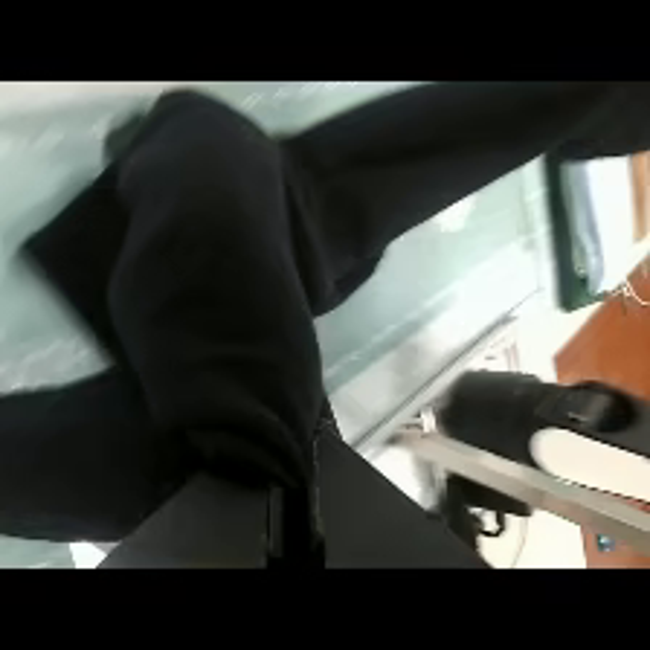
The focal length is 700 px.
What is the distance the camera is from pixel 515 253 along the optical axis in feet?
2.763

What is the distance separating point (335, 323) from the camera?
582mm

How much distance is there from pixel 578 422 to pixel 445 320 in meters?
0.182

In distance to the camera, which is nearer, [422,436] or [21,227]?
[21,227]

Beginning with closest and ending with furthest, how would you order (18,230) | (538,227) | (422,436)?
1. (18,230)
2. (422,436)
3. (538,227)

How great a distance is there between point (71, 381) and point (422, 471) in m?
0.376

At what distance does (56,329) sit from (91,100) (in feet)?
0.466

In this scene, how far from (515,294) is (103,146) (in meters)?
0.564

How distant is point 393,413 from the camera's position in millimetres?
630

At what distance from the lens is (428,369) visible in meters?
0.687

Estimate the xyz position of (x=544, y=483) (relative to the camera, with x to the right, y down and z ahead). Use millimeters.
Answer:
(185, 113, 534)

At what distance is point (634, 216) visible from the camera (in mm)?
1038

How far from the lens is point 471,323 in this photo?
2.482 ft

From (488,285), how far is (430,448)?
0.830ft

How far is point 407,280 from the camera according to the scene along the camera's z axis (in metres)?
0.666

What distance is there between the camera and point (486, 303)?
2.571 feet

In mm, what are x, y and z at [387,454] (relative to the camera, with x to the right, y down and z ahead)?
(75, 105, 621)

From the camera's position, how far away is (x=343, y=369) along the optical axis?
1.932 feet

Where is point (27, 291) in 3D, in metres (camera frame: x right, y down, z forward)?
(-0.150, -0.024, 0.381)

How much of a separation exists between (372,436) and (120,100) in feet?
1.105

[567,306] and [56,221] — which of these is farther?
[567,306]

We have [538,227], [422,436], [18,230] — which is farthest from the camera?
[538,227]

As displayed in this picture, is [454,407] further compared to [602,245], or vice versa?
[602,245]
